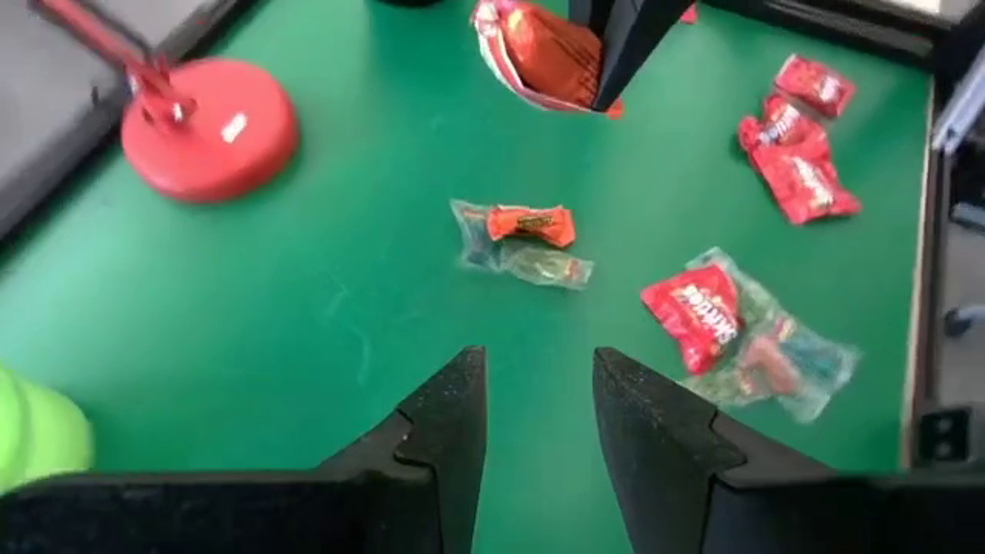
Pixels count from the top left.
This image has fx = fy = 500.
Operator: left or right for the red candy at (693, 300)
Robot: right
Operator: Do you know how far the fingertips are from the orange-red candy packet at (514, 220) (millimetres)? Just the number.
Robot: 314
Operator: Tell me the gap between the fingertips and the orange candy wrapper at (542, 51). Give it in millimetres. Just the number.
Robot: 120
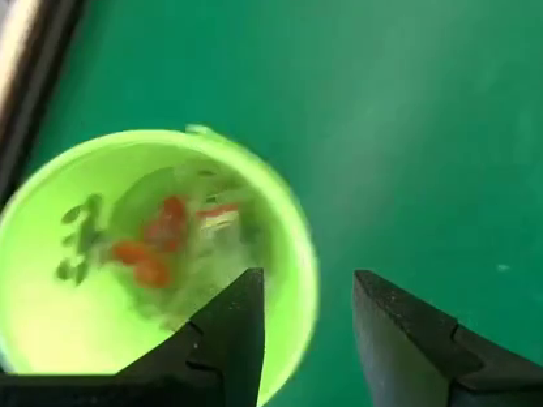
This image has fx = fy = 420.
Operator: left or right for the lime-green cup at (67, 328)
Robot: left
